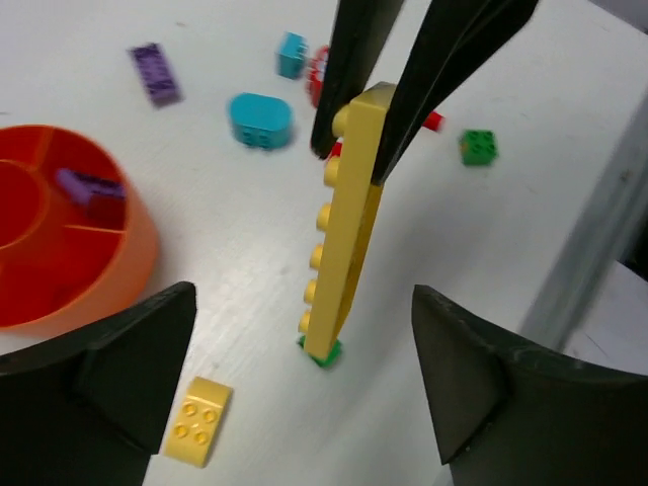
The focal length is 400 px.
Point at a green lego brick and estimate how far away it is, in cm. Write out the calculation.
Position in the image: (478, 144)
Opposite edges: (460, 147), (496, 147)
Apparent size = 496 - 460 = 36 px
Actual size ≈ 3.7 cm
Depth = focal length × actual size / apparent size = 400 × 3.7 / 36 = 41.1 cm
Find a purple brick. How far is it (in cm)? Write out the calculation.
Position in the image: (149, 60)
Opposite edges: (142, 79), (168, 67)
Apparent size = √((168 - 142)² + (79 - 67)²) = 29 px
Actual size ≈ 2.9 cm
Depth = focal length × actual size / apparent size = 400 × 2.9 / 29 = 40.0 cm
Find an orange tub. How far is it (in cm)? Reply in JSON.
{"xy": [75, 267], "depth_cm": 30.1}
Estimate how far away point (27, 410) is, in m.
0.07
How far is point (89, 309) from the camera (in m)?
0.27
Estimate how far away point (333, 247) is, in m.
0.12
